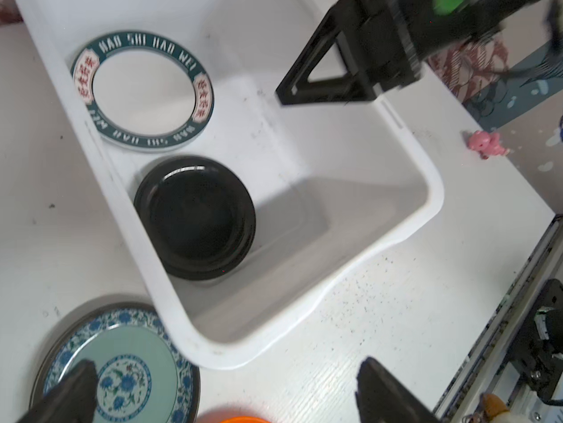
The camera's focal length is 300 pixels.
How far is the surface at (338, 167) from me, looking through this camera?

434 mm

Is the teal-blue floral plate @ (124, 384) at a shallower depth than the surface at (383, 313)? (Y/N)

Y

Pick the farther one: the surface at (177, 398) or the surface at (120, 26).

The surface at (120, 26)

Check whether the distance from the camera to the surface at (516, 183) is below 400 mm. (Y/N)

N

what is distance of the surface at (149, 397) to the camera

287 mm

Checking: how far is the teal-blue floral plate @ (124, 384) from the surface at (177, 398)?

54 mm

